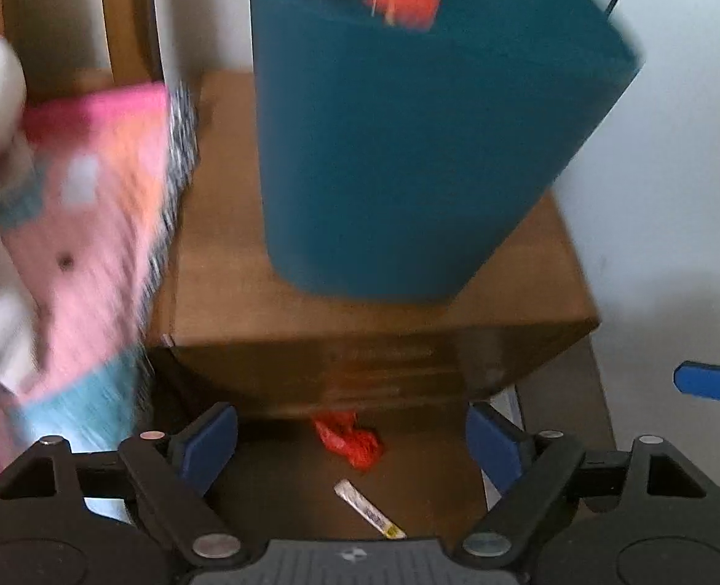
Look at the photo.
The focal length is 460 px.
The point at (604, 124) — depth, in millimeters? Roughly is fine.
523

Which of the point at (457, 124) or the point at (539, 404) is the shorter distance from the camera?
point at (457, 124)

The point at (390, 105): more than 300 mm from the lens or not?
no

I'm checking: the point at (516, 356) further than 730 mm from the camera?
no

Q: distance between the point at (516, 356) and the point at (288, 69), in millimeters? Roughly is fine.
438

From this vantage point, how far off is the point at (260, 448), in millimeters? Roughly is fine.
756

How far back from the lens is the point at (288, 69), in millimeters? Roughly is fine.
191

Let me check the distance from the point at (539, 404) to the point at (390, 105). (in millimeters) Roughly is fine.
682

